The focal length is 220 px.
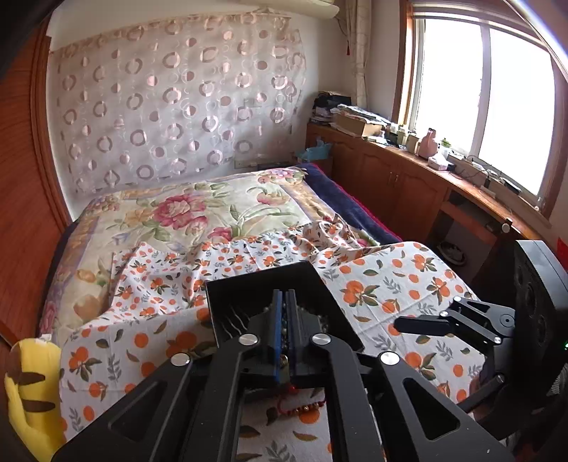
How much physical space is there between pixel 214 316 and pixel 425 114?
6.820ft

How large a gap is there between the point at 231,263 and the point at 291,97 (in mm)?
1764

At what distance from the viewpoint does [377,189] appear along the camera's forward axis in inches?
58.39

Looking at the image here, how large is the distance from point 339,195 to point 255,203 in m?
0.449

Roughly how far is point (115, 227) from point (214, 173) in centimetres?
126.9

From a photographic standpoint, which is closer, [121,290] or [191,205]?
[121,290]

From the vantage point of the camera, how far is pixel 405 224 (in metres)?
1.324

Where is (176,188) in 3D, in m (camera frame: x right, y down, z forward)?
(-0.605, -0.302, 1.105)

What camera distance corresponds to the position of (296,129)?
196.1 cm

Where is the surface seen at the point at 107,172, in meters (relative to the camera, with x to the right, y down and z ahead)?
(-1.535, -0.607, 1.364)

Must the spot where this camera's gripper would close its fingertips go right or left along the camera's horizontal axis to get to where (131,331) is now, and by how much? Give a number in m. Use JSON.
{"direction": "left", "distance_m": 0.198}

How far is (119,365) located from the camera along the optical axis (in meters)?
0.176

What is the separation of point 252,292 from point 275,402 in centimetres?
12.9

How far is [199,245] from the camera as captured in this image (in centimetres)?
68.9

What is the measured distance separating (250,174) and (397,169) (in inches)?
38.05

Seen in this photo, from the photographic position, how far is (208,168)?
185.0 centimetres

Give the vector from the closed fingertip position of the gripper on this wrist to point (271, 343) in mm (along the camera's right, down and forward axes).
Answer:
(-4, 5, -51)

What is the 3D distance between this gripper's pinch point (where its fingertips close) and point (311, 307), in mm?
140

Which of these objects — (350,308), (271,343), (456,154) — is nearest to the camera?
(271,343)

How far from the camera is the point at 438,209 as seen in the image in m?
1.063

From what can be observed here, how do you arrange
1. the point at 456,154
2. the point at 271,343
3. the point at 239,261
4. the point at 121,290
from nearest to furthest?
the point at 271,343 < the point at 121,290 < the point at 239,261 < the point at 456,154

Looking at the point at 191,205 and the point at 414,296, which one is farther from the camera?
the point at 191,205

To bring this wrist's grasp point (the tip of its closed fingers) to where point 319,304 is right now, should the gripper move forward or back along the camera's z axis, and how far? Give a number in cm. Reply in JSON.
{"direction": "forward", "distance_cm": 11.5}

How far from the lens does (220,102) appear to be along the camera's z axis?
5.013ft

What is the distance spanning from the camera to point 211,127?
1.629 metres

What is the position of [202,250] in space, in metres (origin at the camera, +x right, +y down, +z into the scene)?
(-0.260, 0.026, 0.667)

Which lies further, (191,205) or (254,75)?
(254,75)
